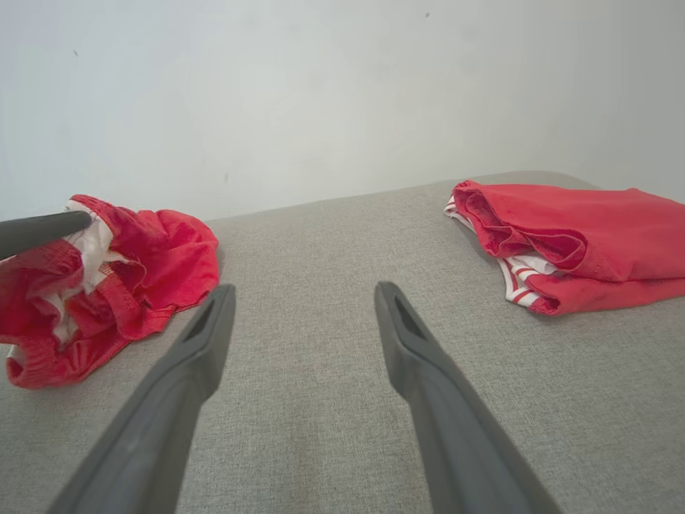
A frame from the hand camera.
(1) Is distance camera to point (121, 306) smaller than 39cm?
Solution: Yes.
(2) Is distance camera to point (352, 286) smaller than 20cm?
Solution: No.
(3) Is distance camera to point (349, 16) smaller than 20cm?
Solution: No.
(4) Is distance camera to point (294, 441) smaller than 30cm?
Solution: Yes.
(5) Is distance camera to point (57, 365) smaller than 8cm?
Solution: No.
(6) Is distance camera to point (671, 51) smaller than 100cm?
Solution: Yes.
